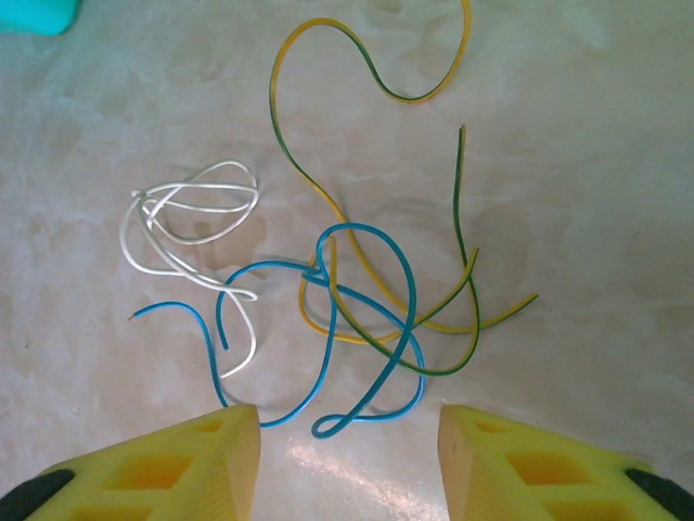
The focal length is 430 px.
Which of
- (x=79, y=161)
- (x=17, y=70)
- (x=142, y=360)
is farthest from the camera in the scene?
(x=17, y=70)

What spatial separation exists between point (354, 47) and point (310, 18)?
2.6 cm

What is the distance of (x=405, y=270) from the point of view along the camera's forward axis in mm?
142

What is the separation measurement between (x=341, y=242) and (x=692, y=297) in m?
0.10

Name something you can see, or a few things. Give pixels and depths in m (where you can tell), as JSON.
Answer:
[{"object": "cables", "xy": [322, 266]}, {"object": "table", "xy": [358, 482], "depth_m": 0.145}]

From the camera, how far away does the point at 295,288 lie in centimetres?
16.2

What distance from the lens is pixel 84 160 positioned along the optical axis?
0.754 feet

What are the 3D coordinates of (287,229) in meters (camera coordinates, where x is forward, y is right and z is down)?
(0.166, -0.023, -0.014)

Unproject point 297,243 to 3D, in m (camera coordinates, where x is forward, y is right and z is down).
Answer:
(0.164, -0.019, -0.008)

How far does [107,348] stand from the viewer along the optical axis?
0.21m

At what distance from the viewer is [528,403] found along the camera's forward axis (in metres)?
0.12

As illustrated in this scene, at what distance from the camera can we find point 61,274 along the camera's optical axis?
0.756 feet

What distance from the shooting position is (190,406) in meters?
0.18

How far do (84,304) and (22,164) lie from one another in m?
0.11

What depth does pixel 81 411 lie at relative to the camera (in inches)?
8.39

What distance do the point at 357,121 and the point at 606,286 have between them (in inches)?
3.86

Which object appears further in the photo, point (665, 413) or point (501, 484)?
point (665, 413)
